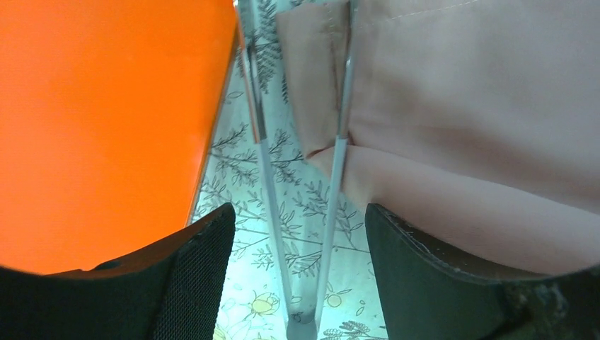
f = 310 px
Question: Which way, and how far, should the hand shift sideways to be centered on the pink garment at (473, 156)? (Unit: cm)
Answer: 10.0 centimetres right

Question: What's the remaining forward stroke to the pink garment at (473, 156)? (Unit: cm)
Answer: 3.9 centimetres

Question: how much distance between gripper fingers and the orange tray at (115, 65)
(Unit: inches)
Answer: 5.5 inches

